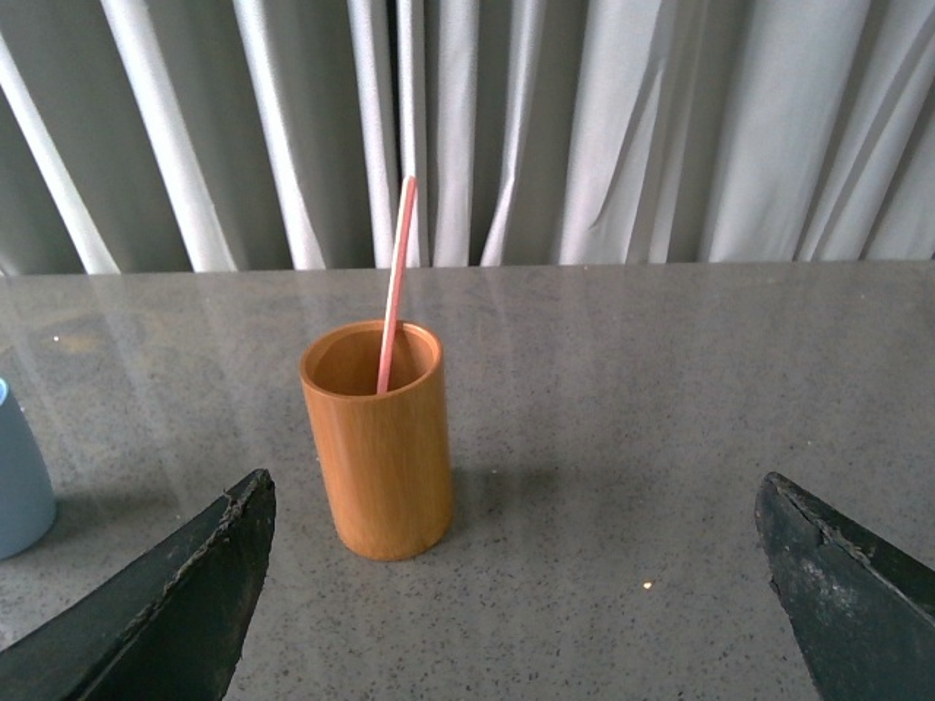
Relative to the jaws, the side-to-side position of the blue cup is 29.0cm to the left.
The approach-axis offset between the TCP and the blue cup is 19.6cm.
As shown by the wrist cam, the gripper reaches the blue cup in aim by moving down.
